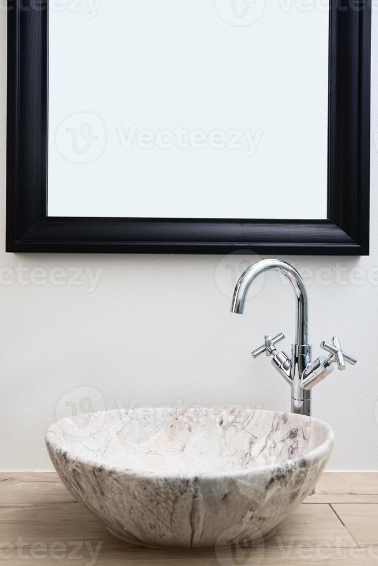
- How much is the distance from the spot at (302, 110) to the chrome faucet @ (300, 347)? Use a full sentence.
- The spot at (302, 110) and the chrome faucet @ (300, 347) sit about 433 mm from each other.
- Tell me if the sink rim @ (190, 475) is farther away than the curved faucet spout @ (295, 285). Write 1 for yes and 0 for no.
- 0
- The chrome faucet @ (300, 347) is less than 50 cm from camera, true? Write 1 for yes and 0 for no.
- 0
